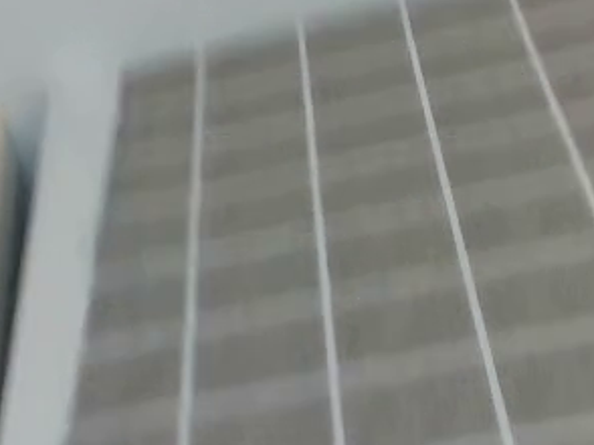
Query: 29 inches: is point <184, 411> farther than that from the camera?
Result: nope
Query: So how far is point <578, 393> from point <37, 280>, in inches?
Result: 9.2 inches
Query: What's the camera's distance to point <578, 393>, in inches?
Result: 15.1 inches
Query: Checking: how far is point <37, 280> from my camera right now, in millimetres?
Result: 508 millimetres
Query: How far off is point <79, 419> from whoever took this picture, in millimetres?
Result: 433 millimetres
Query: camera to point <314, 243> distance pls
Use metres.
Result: 0.478 metres
